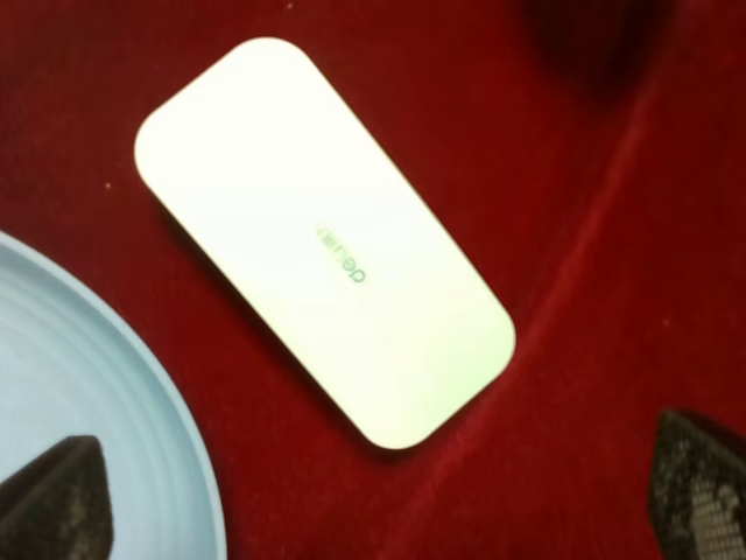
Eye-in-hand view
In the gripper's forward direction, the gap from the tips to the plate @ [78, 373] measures 9 centimetres.
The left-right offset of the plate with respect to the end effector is 9 centimetres left.
